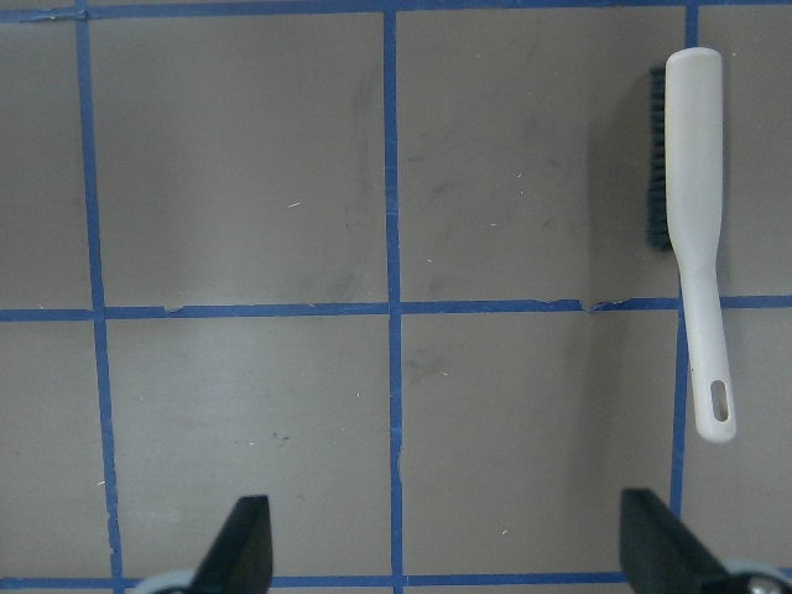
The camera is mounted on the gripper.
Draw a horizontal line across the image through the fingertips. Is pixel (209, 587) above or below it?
Pixel (209, 587) appears below the fingertips in the image.
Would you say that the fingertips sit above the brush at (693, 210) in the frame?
No.
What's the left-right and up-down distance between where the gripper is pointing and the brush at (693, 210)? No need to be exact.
Approximately 19cm to the right and 9cm up.
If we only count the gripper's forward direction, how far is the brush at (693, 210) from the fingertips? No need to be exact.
Around 26cm forward.
